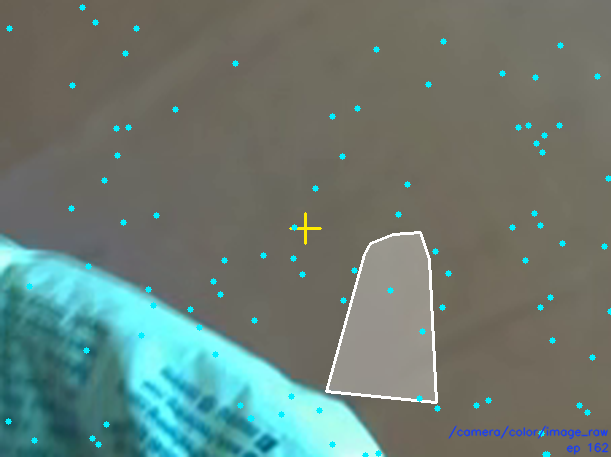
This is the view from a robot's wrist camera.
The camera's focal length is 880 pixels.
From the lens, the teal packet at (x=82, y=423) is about 3.8 inches away.
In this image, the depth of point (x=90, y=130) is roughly 12.5 inches.
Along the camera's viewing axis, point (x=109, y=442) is 3.7 inches out.
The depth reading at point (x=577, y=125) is 11.7 inches.
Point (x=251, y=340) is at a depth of 12.9 inches.
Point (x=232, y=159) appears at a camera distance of 12.3 inches.
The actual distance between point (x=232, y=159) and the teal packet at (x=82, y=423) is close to 8.7 inches.
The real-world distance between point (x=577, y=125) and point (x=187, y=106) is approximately 5.2 inches.
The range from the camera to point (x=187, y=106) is 12.2 inches.
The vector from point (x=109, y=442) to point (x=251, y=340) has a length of 9.2 inches.
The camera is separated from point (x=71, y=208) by 12.8 inches.
